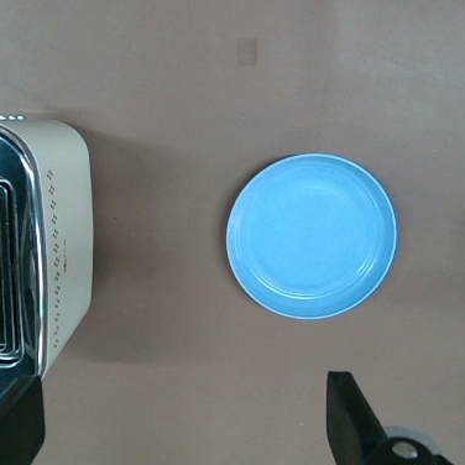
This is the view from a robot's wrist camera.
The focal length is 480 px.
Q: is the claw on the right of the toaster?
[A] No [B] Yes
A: B
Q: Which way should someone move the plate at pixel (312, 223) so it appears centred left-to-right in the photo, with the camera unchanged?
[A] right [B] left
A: B
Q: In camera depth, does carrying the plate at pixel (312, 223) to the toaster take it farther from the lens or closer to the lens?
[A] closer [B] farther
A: A
